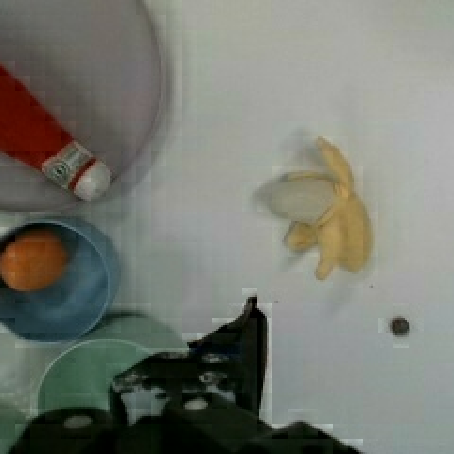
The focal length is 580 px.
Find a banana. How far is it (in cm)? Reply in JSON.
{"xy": [326, 220], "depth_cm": 51.3}
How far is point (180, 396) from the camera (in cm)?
10.5
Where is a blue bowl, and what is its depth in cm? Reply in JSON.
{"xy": [82, 292], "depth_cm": 49.8}
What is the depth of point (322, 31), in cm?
55.2
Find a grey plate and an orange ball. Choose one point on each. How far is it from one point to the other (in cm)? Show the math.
Grey plate: pixel (120, 65), depth ≈ 49.3 cm
Orange ball: pixel (33, 261), depth ≈ 44.8 cm
Gap in the image plane ≈ 17.2 cm
Depth gap = 49.3 - 44.8 = 4.5 cm
Distance = √(gap in the image plane² + depth gap²) = √(17.2² + 4.5²) = 17.8 cm
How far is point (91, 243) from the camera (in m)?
0.478
